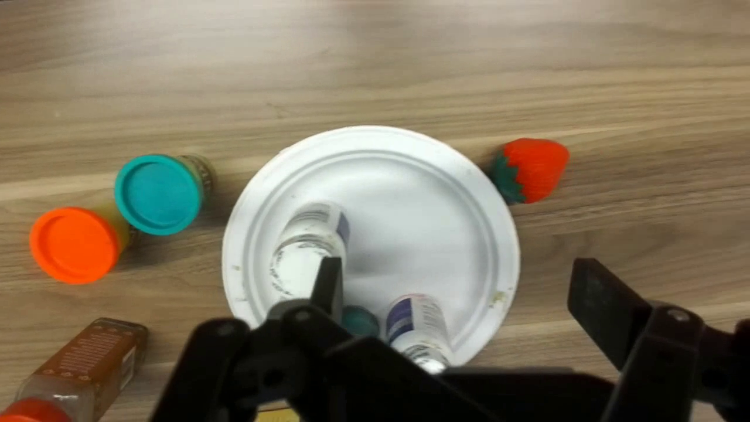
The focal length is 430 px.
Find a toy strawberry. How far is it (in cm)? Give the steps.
Location: (536, 170)
Endpoints: (491, 171), (564, 171)
Apparent size = 564 − 491 = 73 px
Real size ≈ 4.6 cm
Depth = focal length × real size ÷ apparent size = 430 × 4.6 ÷ 73 = 27.1 cm
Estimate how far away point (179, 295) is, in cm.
34.4
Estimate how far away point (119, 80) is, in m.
0.30
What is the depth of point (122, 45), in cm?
29.0
